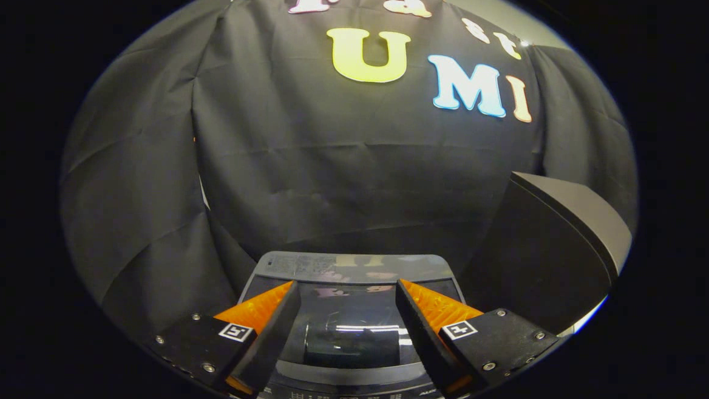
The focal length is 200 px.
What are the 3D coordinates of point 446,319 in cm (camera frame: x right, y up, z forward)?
(4.9, -7.2, 7.8)

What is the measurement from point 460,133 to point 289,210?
24.35 inches

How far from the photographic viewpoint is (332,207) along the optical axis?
0.604 m

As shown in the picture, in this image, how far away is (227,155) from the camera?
45.4cm

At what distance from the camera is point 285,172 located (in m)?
0.532

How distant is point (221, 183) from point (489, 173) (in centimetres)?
89.6

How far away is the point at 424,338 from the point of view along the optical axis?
2.79 inches

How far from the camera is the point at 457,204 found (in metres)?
0.649

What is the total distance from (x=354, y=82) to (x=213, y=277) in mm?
821

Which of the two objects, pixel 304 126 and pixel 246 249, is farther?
pixel 246 249

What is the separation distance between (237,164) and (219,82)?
290 mm

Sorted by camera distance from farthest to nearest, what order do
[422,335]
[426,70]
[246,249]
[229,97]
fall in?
[246,249], [426,70], [229,97], [422,335]

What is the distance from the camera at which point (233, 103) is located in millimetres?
403

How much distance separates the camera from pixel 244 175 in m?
0.494

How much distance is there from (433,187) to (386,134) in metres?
0.250

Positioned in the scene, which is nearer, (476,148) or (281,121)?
(281,121)

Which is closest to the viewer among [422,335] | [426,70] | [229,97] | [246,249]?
[422,335]

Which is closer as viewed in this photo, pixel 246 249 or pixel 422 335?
pixel 422 335

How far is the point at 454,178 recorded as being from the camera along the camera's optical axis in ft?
2.007

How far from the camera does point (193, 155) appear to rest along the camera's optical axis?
40.4 centimetres

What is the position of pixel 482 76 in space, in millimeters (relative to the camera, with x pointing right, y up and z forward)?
(476, 522, 471)

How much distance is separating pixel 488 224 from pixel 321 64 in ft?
2.970

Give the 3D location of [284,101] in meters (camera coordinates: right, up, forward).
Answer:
(-0.186, 0.307, 0.454)
